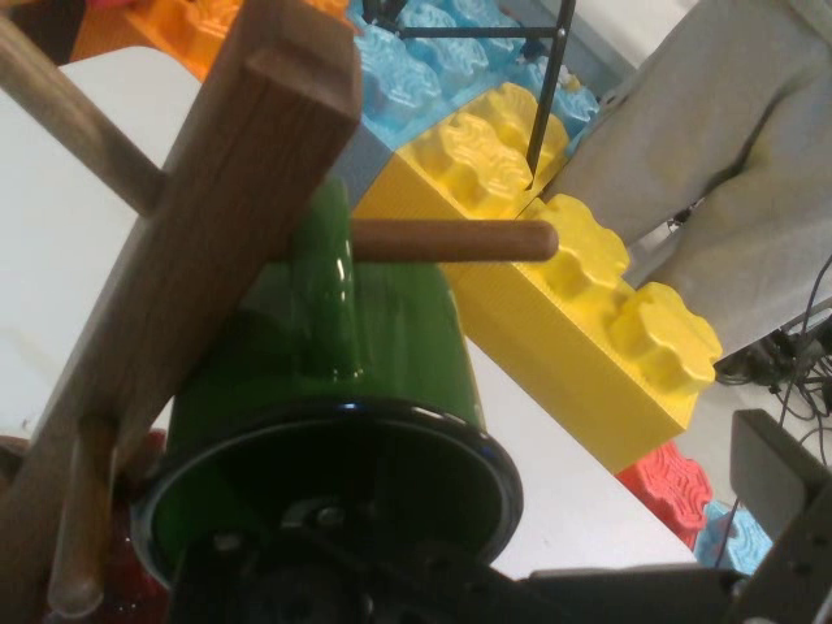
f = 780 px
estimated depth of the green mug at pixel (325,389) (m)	0.160
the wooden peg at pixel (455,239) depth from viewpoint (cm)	16.7
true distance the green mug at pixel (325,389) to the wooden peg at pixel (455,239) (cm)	4.2
